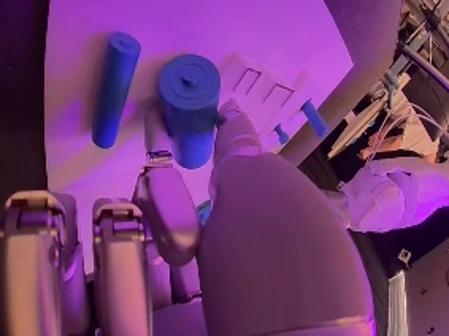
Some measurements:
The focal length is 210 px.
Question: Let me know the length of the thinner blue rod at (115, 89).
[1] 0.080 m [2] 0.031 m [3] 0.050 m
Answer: [3]

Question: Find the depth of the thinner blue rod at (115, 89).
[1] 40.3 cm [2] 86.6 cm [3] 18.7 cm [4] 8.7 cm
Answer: [4]

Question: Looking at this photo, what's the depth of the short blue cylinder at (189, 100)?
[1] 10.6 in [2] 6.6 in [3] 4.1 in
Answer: [3]

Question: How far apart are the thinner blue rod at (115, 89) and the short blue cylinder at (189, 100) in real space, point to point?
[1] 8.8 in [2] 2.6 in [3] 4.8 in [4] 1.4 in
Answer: [4]

